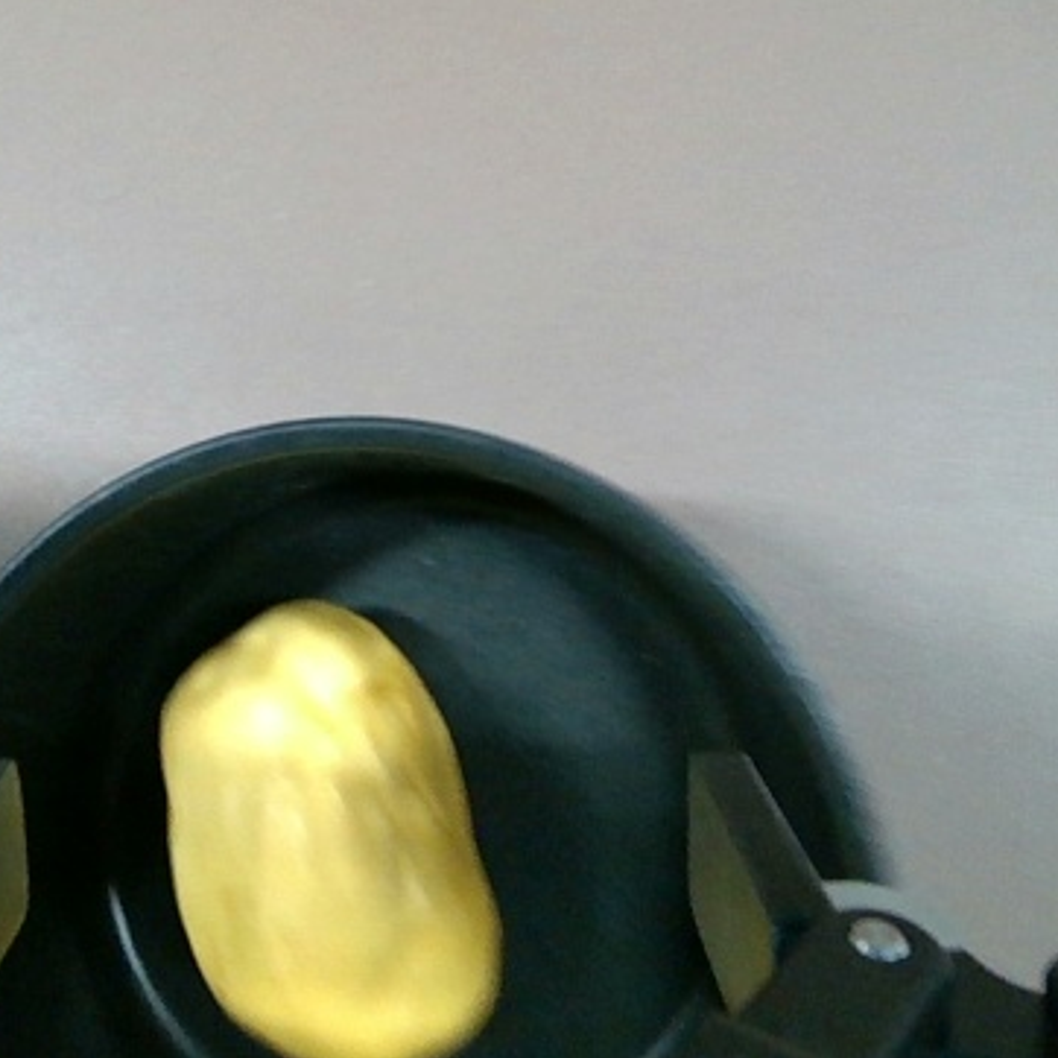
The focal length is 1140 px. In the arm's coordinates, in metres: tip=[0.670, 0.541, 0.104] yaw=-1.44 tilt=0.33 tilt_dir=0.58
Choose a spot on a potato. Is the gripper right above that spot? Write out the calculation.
Potato: pixel (328, 837)
Where the gripper would land: (419, 722)
Gap right in the picture: about -0.015 m
Gap up in the picture: about -0.019 m
Picture right, in the arm's axes = (cos(yaw), sin(yaw)) = (cos(-1.44), sin(-1.44)) = (0.130, -0.991)
Picture up, in the arm's axes = (-sin(yaw), cos(yaw)) = (0.991, 0.130)
Move = gap right * picture right + gap up * picture up = -0.015 * (0.130, -0.991) + (-0.019) * (0.991, 0.130) = (-0.021, 0.012) m
New position = tip + move = (0.670, 0.541) + (-0.021, 0.012) = (0.649, 0.553) m
Distance to move = sqrt((-0.021)^2 + 0.012^2) = 0.024 m
Lined up (within 0.02 m)? 0.024 >= 0.02, so no
